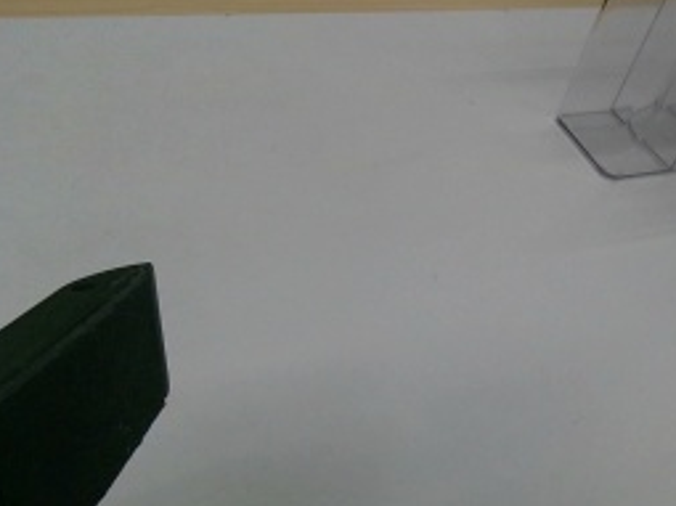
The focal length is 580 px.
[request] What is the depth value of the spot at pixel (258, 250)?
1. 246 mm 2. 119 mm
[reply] 1
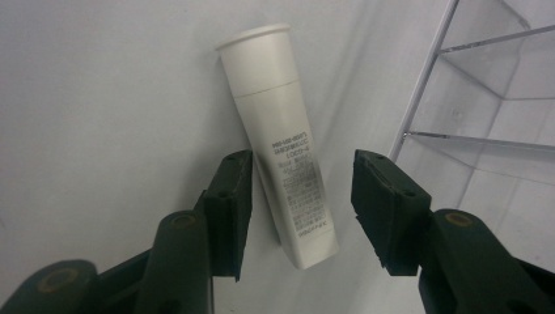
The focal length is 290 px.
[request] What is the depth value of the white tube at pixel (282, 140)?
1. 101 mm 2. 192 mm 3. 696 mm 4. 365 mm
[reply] 1
